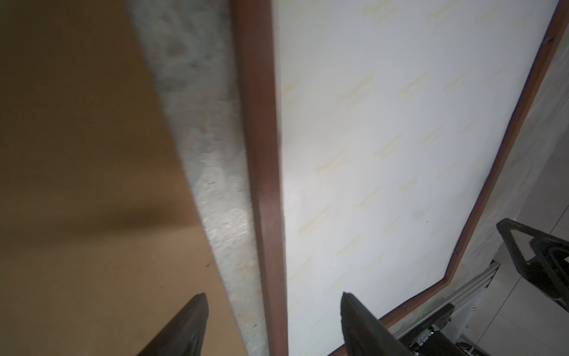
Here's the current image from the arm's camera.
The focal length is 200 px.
From where this photo was taken, how far away is the board at (77, 154)?
a) 1 in
b) 3 in
c) 2 in
Answer: b)
Please tell me the depth of point (332, 12) as seen from the camera. I need it in inches.
Answer: 4 in
Quick one: depth of point (311, 320)?
a) 9 in
b) 5 in
c) 3 in
d) 1 in
Answer: a)
is point (486, 203) nearer to camera compared to point (199, 82)
a) Yes
b) No
Answer: b)
In terms of depth, which comes first from the camera: point (297, 74) or point (148, 58)?
a) point (297, 74)
b) point (148, 58)
Answer: b)
From where this photo was taken, how far away is point (135, 66)?
a) 5 in
b) 8 in
c) 3 in
Answer: c)
I'm wondering how far point (486, 203) is from point (332, 12).
a) 16 in
b) 10 in
c) 27 in
Answer: a)
